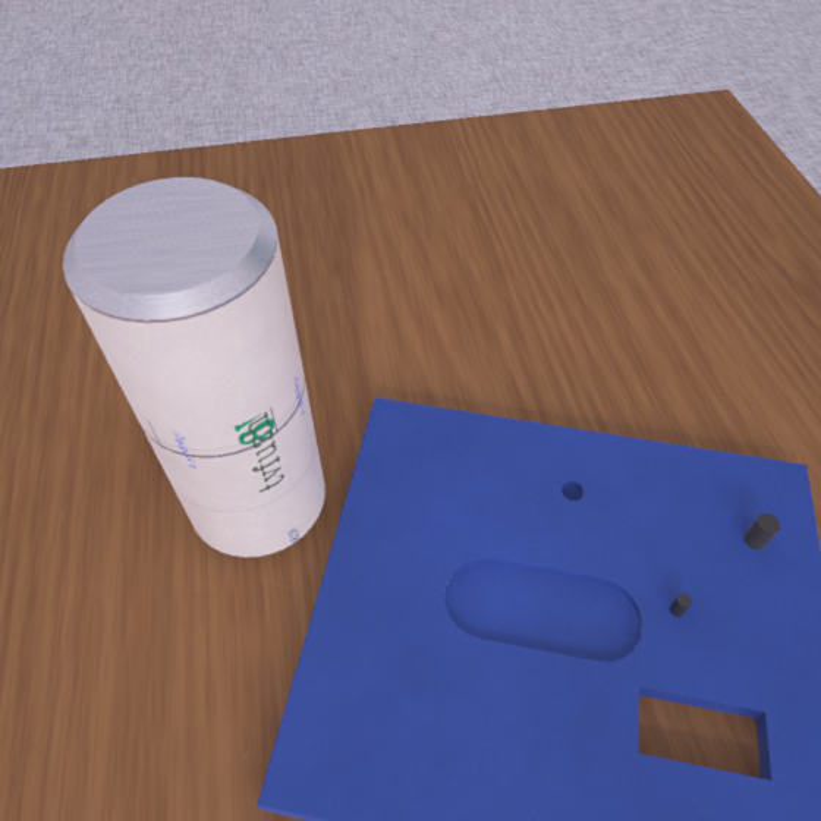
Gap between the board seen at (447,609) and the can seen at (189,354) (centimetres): 0.8 cm
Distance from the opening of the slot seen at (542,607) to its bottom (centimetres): 0.3 cm
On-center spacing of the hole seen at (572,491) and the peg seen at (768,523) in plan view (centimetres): 6.8 cm
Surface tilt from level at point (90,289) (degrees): 44 deg
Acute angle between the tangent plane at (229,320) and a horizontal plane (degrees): 90 deg
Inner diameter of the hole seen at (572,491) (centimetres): 0.9 cm
